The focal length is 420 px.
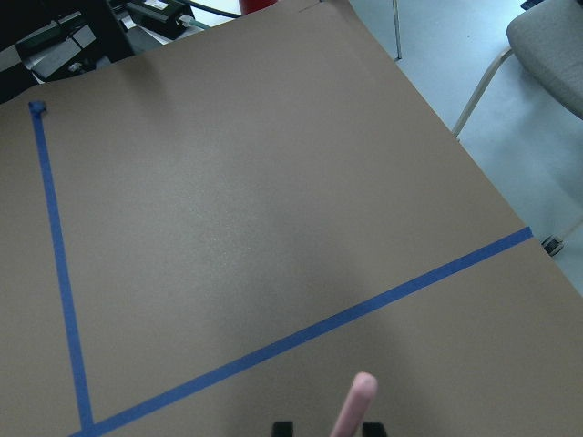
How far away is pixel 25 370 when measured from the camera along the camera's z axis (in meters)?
0.353

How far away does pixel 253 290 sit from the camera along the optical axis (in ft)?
1.205

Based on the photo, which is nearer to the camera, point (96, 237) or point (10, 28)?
point (96, 237)

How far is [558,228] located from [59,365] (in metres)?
1.354

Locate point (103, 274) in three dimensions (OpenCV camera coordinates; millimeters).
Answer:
(-174, 53, 388)

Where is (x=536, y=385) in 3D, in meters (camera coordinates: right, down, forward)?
(0.181, 0.125, 0.312)

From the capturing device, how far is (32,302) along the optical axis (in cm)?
38.2

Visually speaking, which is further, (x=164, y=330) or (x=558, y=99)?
(x=558, y=99)

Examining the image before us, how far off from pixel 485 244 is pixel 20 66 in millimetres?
642

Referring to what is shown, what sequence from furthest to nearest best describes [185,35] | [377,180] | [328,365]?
1. [185,35]
2. [377,180]
3. [328,365]

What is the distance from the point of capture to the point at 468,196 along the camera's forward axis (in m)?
0.390

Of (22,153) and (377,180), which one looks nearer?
(377,180)

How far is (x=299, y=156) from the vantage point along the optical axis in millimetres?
429

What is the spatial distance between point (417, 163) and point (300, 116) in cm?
13.4

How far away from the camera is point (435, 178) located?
402 millimetres

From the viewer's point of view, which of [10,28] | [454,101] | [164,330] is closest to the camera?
[164,330]

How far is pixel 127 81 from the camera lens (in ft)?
1.649

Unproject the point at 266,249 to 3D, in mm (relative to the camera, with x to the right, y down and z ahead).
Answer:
(-24, 30, 384)

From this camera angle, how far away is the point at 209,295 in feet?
1.212

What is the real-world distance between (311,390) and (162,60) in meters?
0.414

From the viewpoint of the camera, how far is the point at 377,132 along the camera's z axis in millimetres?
433

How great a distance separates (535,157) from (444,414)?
4.328 feet

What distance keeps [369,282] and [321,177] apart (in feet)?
0.378
